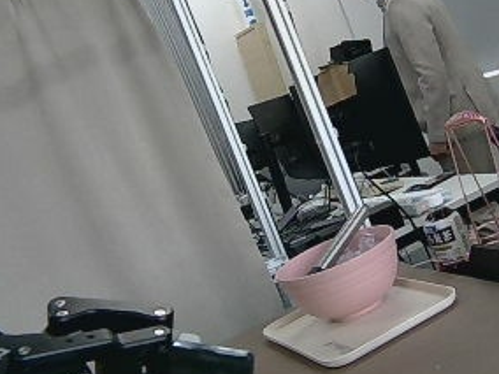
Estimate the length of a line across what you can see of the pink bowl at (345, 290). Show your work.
Real span ≈ 16.9 cm
Opposite edges: (290, 297), (396, 258)
Apparent span = √((396 - 290)² + (297 - 258)²) = 113 px
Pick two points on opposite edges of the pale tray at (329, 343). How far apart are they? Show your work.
Real span ≈ 26.1 cm
Opposite edges: (288, 347), (454, 295)
Apparent span = √((454 - 288)² + (347 - 295)²) = 174 px
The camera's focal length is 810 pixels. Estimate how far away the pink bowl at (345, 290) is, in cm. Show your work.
Depth = focal length · real span / apparent span = 810 · 16.9 / 113 = 121.1 cm
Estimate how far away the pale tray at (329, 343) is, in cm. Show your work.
Depth = focal length · real span / apparent span = 810 · 26.1 / 174 = 121.5 cm
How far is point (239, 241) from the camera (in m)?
2.012
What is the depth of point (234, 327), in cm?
197.8
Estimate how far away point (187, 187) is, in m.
1.985
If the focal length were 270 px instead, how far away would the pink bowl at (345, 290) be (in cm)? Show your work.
Depth = focal length · real span / apparent span = 270 · 16.9 / 113 = 40.4 cm
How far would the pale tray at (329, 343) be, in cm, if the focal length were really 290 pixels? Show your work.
Depth = focal length · real span / apparent span = 290 · 26.1 / 174 = 43.5 cm
